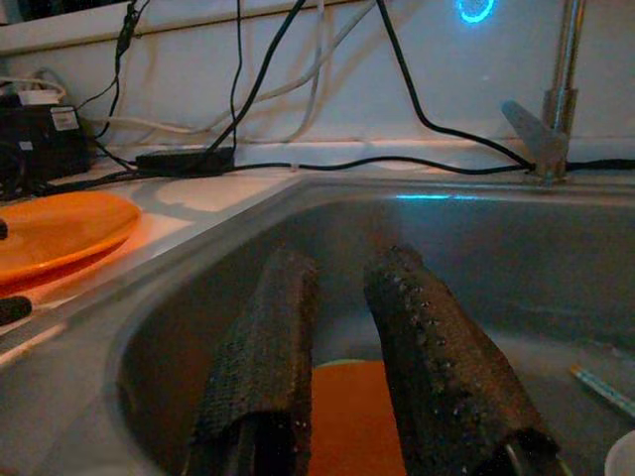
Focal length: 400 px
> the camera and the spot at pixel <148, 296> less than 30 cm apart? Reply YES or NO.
YES.
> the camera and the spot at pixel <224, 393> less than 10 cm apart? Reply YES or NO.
YES.
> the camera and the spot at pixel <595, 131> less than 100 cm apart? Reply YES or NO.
YES.
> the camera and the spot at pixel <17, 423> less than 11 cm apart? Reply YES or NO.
NO.
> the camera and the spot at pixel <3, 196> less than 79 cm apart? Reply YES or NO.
YES.
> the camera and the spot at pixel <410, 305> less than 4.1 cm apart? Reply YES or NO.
NO.
